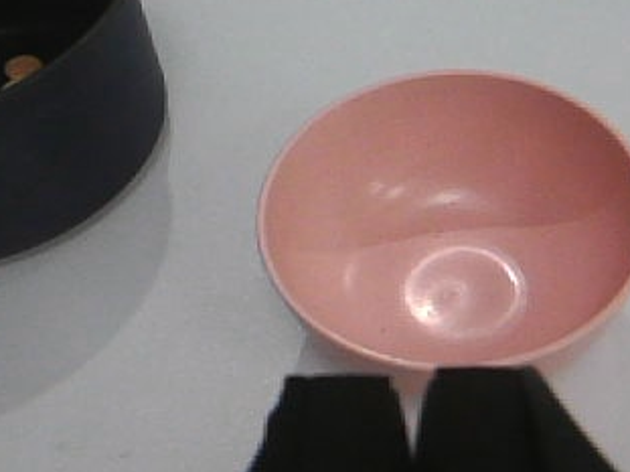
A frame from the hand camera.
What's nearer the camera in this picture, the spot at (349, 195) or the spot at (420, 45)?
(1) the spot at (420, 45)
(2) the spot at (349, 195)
(2)
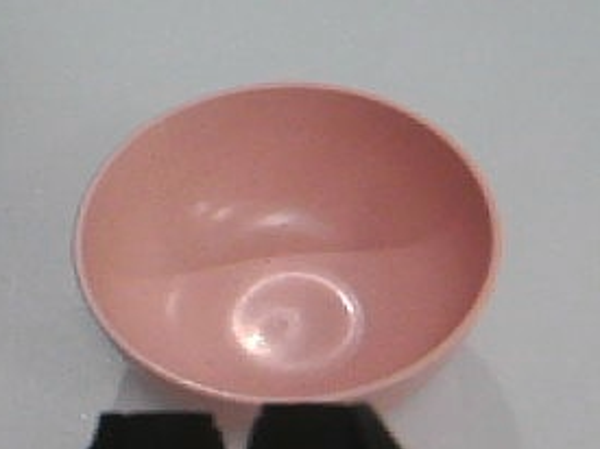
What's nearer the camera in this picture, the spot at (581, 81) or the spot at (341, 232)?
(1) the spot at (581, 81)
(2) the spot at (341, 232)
(2)
